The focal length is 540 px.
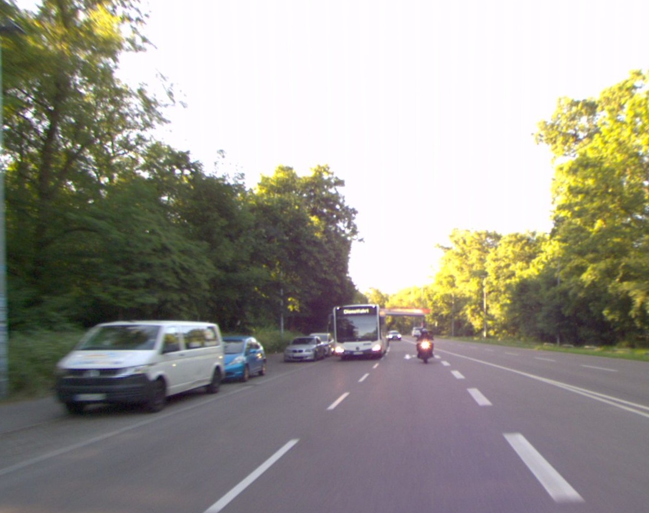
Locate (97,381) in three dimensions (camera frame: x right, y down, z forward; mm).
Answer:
(-4276, 2502, 11224)

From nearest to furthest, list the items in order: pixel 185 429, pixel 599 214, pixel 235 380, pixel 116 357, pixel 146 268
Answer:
pixel 185 429, pixel 116 357, pixel 235 380, pixel 146 268, pixel 599 214

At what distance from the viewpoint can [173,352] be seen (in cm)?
1212

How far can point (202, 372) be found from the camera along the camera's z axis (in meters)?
14.1

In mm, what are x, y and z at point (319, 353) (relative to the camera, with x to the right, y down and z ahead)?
(-51, 5436, 30074)

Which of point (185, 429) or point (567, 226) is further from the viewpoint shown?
point (567, 226)

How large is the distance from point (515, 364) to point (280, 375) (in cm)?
958

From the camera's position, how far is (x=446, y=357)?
27641 millimetres

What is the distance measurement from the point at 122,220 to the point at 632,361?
20.9 meters

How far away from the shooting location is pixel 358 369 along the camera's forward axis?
22.7 metres

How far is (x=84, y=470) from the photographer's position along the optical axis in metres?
7.36

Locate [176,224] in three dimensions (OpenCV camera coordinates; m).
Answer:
(-6.34, -1.21, 26.42)

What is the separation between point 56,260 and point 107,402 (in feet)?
45.2

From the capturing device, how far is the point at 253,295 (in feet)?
107

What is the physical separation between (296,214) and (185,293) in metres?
11.6

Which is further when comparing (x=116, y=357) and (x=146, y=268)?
(x=146, y=268)

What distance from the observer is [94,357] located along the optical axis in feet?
38.7

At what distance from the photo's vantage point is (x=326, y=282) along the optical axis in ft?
172

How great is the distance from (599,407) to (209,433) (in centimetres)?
729

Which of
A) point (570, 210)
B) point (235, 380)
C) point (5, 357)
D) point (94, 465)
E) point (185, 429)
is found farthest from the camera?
point (570, 210)

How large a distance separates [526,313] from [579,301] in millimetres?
15394

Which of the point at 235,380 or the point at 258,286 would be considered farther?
the point at 258,286

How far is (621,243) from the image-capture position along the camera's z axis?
96.7 feet
